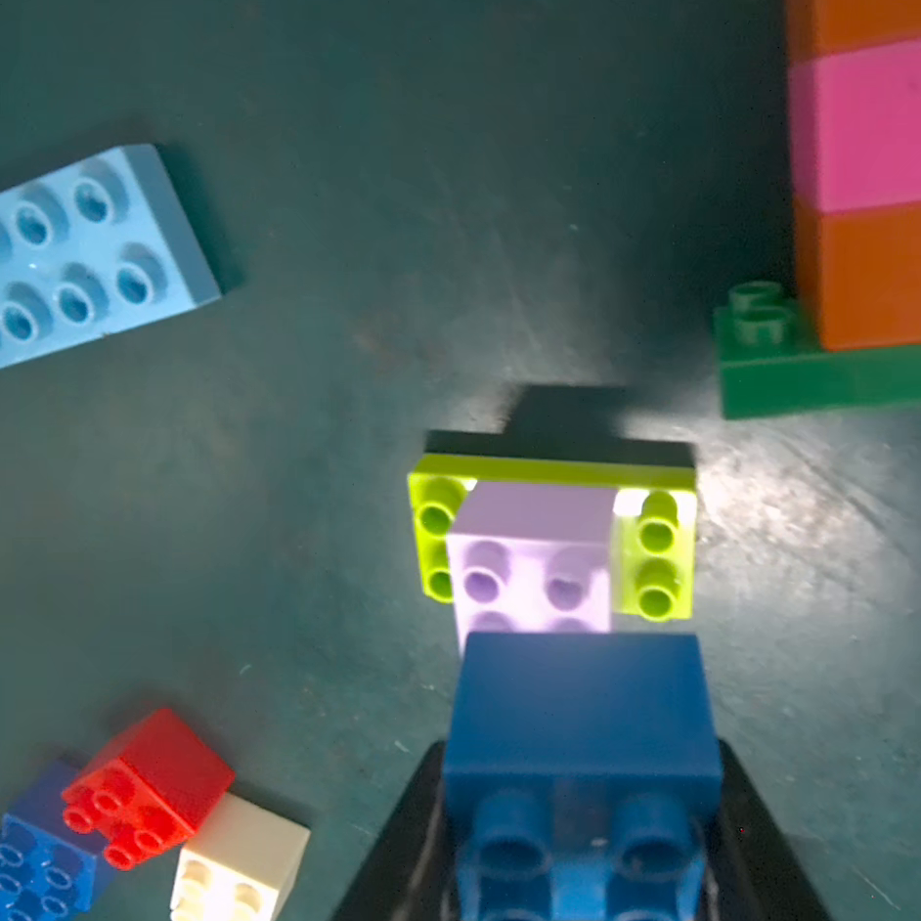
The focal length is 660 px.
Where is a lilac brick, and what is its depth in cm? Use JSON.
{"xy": [531, 535], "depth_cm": 12.3}
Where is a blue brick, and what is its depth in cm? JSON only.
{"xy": [62, 262], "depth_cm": 14.3}
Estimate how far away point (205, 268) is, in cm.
14.4
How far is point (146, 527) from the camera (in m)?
0.182
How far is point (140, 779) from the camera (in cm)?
19.2
